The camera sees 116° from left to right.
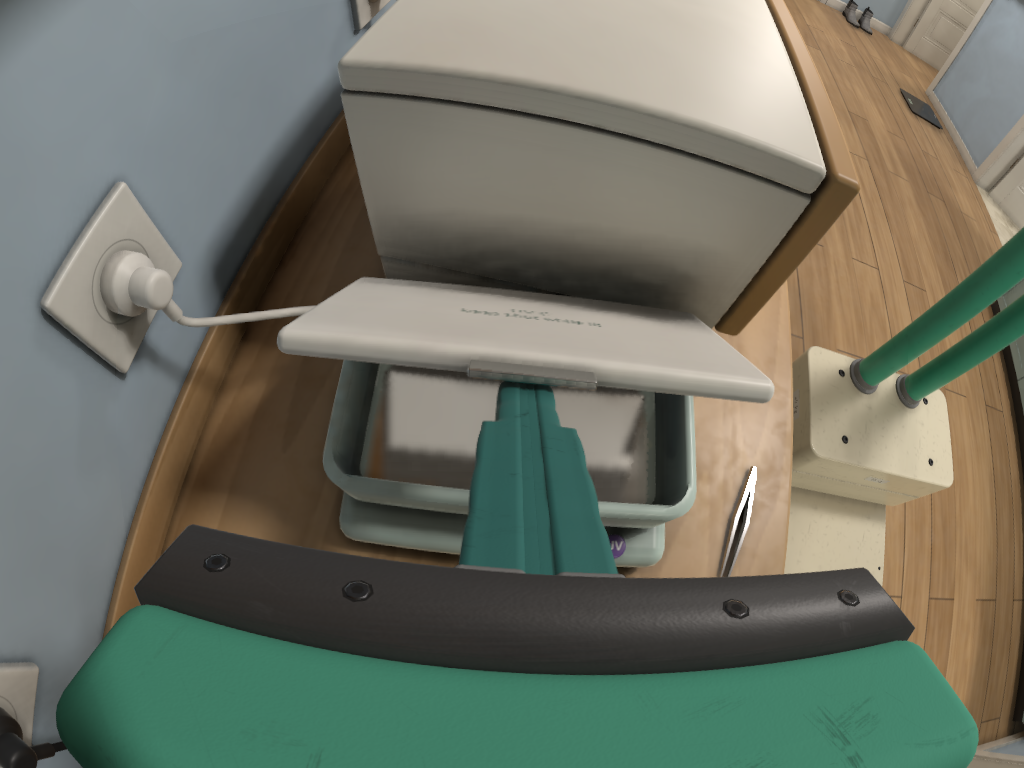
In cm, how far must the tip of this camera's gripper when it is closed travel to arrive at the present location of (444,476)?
12.8

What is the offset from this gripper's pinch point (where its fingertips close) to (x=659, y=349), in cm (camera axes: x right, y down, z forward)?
(6.3, -2.6, 1.6)

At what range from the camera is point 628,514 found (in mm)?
273

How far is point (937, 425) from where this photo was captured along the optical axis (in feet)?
2.772

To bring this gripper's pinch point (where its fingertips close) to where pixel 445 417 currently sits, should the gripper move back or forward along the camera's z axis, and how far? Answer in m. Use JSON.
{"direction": "forward", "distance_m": 0.123}

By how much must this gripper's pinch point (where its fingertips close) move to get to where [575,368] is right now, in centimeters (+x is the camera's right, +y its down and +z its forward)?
(2.1, -1.6, -0.8)

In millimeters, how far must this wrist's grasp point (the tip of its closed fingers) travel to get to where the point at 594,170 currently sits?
130

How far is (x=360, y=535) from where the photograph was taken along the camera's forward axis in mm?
306

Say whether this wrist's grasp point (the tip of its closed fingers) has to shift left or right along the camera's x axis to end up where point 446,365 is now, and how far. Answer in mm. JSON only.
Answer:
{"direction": "left", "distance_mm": 31}

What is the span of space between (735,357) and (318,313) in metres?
0.200

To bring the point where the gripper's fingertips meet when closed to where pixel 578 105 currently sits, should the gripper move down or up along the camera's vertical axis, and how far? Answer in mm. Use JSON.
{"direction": "up", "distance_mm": 138}

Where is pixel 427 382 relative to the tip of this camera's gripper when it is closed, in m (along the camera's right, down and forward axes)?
(-0.062, -0.011, 0.132)

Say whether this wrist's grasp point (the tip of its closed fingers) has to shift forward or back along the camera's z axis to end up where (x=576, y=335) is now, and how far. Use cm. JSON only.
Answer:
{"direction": "forward", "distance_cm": 2.2}

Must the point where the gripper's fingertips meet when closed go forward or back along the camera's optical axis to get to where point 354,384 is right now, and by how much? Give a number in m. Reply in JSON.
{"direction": "forward", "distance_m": 0.095}

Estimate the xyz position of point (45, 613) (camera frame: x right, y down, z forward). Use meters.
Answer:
(-0.283, 0.139, 0.189)

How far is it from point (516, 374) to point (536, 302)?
4.06 inches

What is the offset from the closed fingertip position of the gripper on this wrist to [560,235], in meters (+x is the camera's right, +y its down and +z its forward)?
(0.025, -0.099, 0.086)

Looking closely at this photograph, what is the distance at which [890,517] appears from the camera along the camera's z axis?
1.182 meters

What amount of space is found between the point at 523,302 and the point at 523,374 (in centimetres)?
9.9

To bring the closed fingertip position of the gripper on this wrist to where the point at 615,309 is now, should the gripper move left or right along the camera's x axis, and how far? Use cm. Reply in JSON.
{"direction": "right", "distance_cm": 5.6}
